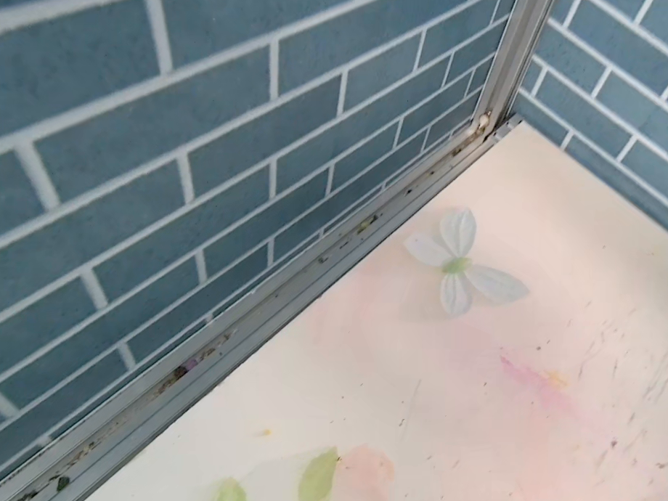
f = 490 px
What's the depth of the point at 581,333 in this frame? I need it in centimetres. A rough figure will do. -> ~40cm
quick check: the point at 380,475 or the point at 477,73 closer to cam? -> the point at 380,475
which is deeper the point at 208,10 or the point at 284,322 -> the point at 284,322
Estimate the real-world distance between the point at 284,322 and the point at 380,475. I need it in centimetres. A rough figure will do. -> ~13cm
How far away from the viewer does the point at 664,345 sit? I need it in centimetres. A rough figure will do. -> ~40cm
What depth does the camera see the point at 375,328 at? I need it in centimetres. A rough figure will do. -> ~39cm
